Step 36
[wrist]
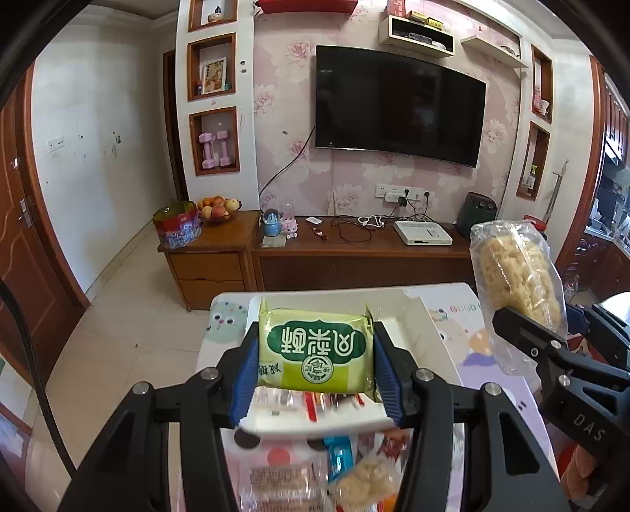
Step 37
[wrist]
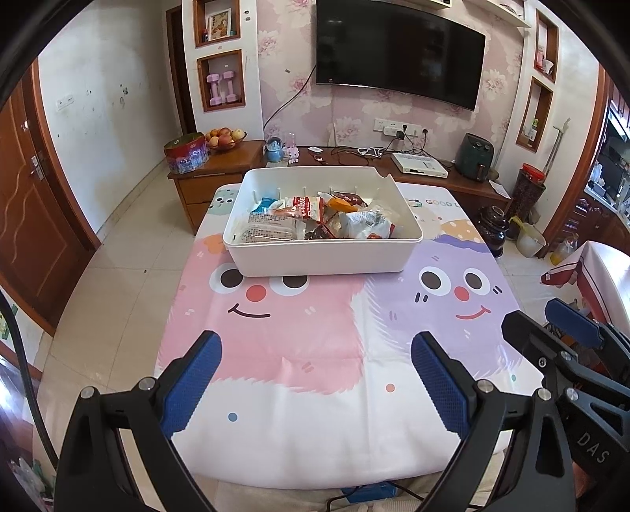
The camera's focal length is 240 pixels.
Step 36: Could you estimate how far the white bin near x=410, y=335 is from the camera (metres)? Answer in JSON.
{"value_m": 0.431}
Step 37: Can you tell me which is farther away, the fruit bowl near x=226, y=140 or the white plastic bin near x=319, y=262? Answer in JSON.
{"value": "fruit bowl"}
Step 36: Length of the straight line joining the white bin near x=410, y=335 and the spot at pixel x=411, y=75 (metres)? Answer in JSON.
{"value_m": 1.321}
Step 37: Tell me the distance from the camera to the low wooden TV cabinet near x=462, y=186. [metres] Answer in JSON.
{"value_m": 1.220}
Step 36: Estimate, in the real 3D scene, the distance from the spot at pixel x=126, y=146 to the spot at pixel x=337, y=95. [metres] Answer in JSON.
{"value_m": 1.943}
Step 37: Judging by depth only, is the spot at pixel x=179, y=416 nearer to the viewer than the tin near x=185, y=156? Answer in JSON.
{"value": true}
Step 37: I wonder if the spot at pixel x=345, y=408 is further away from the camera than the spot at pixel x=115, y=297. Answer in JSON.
{"value": false}
